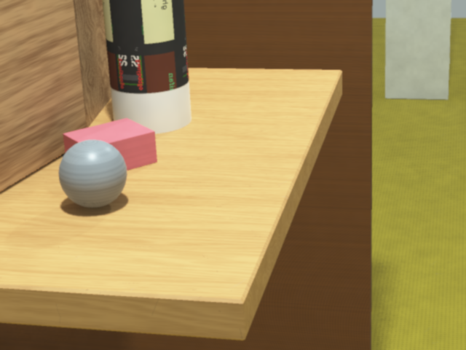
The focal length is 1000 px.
the ball near (92, 173) distance to camera: 0.8m
camera depth of the spot at pixel (408, 162): 3.3m
relative depth the spot at pixel (463, 183) wrt the spot at pixel (162, 127): 2.2m
depth of the spot at pixel (421, 286): 2.5m
the spot at pixel (333, 240)/the spot at pixel (100, 83) farther from lens: the spot at pixel (333, 240)
the spot at pixel (437, 256) camera distance: 2.7m
3D dist the ball near (92, 173) to the spot at pixel (463, 183): 2.5m
